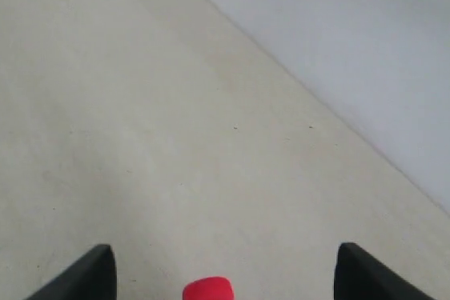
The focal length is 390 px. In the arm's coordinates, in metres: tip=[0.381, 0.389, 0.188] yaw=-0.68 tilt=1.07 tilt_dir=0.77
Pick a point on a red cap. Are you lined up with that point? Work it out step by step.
Red cap: at (208, 298)
Where the gripper would land if it went straight down: below the image
Gap right in the image ≈ 0.017 m
Gap up in the image ≈ 0.042 m
Image right, in the arm's axes = (cos(yaw), sin(yaw)) = (cos(-0.68), sin(-0.68)) = (0.778, -0.629)
Image up, in the arm's axes = (-sin(yaw), cos(yaw)) = (0.629, 0.778)
Move = gap right × image right + gap up × image up = 0.017 × (0.778, -0.629) + 0.042 × (0.629, 0.778) = (0.040, 0.022) m
Goal = tip + move = (0.381, 0.389) + (0.040, 0.022) = (0.421, 0.411) m
Distance to move = √(0.040² + 0.022²) = 0.046 m
Lined up (within 0.02 m)? 0.046 ≥ 0.02, so no
